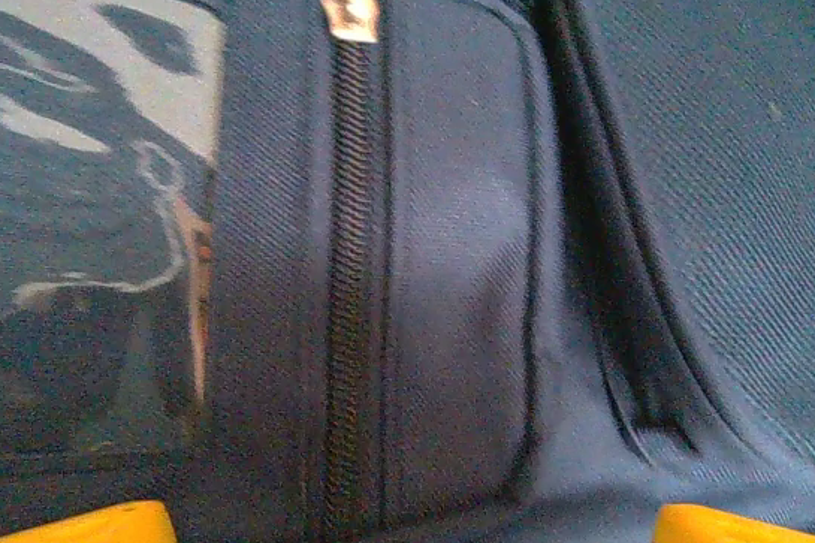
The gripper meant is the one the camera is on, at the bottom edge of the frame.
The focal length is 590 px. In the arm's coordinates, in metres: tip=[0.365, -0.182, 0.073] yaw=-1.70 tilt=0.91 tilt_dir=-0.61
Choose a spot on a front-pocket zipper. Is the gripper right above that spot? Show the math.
Front-pocket zipper: pixel (349, 255)
Where the gripper would land: (351, 529)
Gap right in the picture ≈ -0.006 m
Gap up in the picture ≈ 0.052 m
Picture right, in the arm's axes = (cos(yaw), sin(yaw)) = (cos(-1.70), sin(-1.70)) = (-0.129, -0.992)
Picture up, in the arm's axes = (-sin(yaw), cos(yaw)) = (0.992, -0.129)
Move = gap right · picture right + gap up · picture up = -0.006 · (-0.129, -0.992) + 0.052 · (0.992, -0.129) = (0.052, -0.001) m
Target = tip + move = (0.365, -0.182) + (0.052, -0.001) = (0.417, -0.183) m
Distance to move = √(0.052² + (-0.001)²) = 0.052 m
Lined up (within 0.02 m)? 0.052 ≥ 0.02, so no
